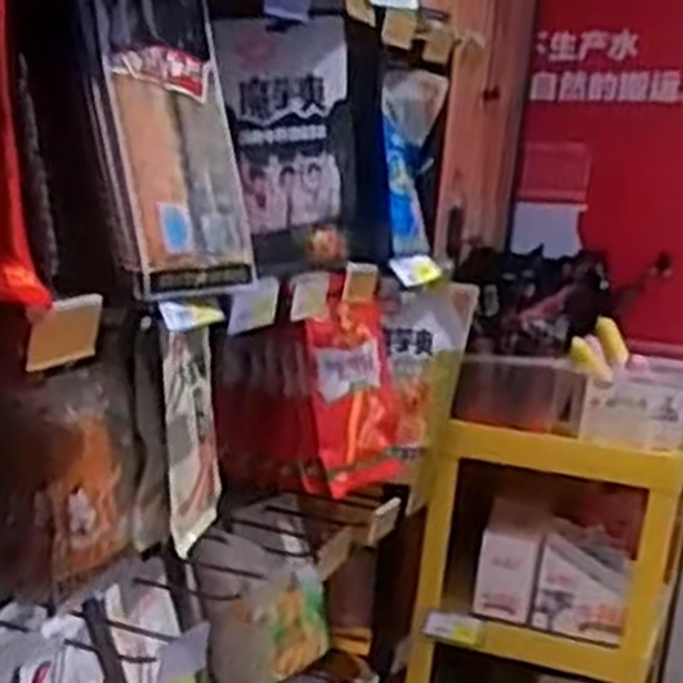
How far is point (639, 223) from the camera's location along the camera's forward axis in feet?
6.852

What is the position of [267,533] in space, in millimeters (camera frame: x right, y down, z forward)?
(-100, 264, 1549)

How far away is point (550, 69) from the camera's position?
212.1cm

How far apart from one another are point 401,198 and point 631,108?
733 millimetres

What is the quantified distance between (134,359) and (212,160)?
0.287m

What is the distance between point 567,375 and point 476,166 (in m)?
0.385

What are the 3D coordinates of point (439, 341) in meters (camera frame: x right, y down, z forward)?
(0.134, 0.004, 1.616)

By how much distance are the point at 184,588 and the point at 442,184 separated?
73.4 cm

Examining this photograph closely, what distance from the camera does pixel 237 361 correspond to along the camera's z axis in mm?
1457

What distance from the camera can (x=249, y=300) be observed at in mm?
1033

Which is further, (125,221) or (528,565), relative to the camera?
(528,565)

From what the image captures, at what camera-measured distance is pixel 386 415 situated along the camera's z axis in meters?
1.531

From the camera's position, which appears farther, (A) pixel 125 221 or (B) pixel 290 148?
(B) pixel 290 148

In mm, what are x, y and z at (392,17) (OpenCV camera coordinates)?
(49, -336, 1286)

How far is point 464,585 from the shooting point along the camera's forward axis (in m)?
1.894

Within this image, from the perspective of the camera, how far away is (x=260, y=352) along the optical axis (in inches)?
57.00

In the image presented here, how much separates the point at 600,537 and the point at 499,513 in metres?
0.182

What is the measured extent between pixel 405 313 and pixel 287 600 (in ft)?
1.392

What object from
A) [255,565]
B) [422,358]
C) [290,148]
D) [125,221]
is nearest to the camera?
[125,221]

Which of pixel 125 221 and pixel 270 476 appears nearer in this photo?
pixel 125 221

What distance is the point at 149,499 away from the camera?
116.5 cm

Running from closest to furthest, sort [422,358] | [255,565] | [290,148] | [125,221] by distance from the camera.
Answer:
1. [125,221]
2. [290,148]
3. [255,565]
4. [422,358]

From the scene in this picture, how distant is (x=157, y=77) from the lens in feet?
2.918
